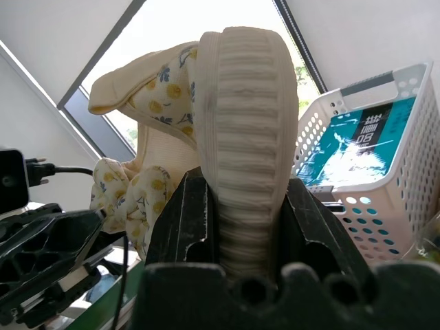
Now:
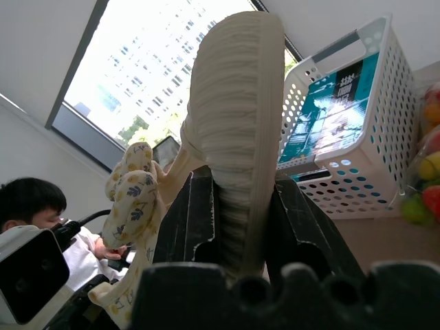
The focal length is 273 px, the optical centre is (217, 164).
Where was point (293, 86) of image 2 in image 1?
[316, 115]
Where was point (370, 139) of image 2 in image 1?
[396, 181]
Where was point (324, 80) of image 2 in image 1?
[348, 115]
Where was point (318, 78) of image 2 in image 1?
[342, 112]
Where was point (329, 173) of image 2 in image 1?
[343, 209]
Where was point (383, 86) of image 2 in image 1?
[415, 130]
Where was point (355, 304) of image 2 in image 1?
on the gripper
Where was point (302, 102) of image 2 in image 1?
[321, 133]
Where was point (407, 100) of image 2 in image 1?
[433, 152]
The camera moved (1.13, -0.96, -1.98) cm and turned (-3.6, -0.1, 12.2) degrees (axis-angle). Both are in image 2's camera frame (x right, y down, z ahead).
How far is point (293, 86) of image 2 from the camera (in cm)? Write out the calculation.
Same point in image 1: (316, 115)
Lens distortion: small
With the camera's turn undone = (316, 115) rotated by (3.6, 0.1, -12.2) degrees = (303, 77)
Disparity in x = 303 − 293 = 10 px
Pixels from centre = 303 − 217 = 86 px
Depth = (focal length × move right − pixels from centre × move ahead) / disparity = (273 × 1.13 − 86 × (-1.98)) / 10 = (308.49 − (-170.28)) / 10 = 478.77 / 10 = 47.9 cm
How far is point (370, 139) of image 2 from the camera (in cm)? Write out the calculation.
Same point in image 1: (396, 181)
Lens distortion: small
With the camera's turn undone = (396, 181) rotated by (3.6, 0.1, -12.2) degrees = (395, 126)
Disparity in x = 395 − 370 = 25 px
Pixels from centre = 395 − 217 = 178 px
Depth = (focal length × move right − pixels from centre × move ahead) / disparity = (273 × 1.13 − 178 × (-1.98)) / 25 = (308.49 − (-352.44)) / 25 = 660.93 / 25 = 26.4 cm
